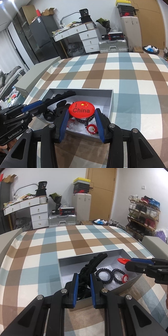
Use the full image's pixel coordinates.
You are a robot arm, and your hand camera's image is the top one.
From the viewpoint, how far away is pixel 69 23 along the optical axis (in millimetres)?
1548

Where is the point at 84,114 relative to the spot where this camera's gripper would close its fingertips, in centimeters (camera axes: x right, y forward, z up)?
(0.2, -1.0, -0.1)

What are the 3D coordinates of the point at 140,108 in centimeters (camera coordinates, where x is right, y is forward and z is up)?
(14.1, 15.6, -5.9)

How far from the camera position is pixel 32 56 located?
2.185m

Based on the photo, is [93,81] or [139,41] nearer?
[93,81]

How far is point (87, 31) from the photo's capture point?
4.210 ft

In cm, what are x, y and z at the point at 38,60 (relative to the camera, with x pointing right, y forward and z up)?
(-148.0, 225.0, 81.0)

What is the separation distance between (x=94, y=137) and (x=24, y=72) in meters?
1.863

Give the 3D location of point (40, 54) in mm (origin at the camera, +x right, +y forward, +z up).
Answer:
(-1329, 2058, 925)

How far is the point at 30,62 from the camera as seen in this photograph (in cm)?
242.4

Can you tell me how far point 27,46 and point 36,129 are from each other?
277.5 cm

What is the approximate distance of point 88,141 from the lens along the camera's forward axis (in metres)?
0.140

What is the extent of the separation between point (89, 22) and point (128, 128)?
1638mm

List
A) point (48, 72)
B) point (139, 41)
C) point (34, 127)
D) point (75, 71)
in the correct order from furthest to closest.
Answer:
point (139, 41) > point (48, 72) > point (75, 71) > point (34, 127)

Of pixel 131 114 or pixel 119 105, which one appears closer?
pixel 131 114

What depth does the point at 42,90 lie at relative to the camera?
14.30 inches

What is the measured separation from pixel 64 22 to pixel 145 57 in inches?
81.53

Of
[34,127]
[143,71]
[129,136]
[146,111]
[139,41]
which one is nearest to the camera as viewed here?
[129,136]

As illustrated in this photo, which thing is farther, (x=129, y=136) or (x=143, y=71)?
(x=143, y=71)

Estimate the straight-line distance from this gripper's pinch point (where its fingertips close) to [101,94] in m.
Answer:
0.073

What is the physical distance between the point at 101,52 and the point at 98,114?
1.340 meters

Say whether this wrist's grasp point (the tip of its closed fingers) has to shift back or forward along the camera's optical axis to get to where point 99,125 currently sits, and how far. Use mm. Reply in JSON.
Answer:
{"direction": "back", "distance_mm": 44}

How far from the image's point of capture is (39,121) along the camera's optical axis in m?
0.221

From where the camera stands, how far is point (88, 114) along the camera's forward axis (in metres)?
0.116

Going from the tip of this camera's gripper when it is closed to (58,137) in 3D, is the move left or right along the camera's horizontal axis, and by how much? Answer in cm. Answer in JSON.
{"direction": "left", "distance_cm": 2.3}

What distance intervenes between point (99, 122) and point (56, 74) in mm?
407

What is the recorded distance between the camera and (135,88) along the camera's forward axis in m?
0.207
